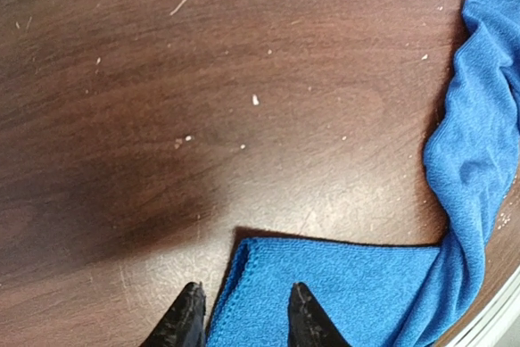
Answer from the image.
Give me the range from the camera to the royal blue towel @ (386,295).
6.4 inches.
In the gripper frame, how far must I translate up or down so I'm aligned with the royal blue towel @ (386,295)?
Down by 2.8 inches.
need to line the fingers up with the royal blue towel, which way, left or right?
Right.
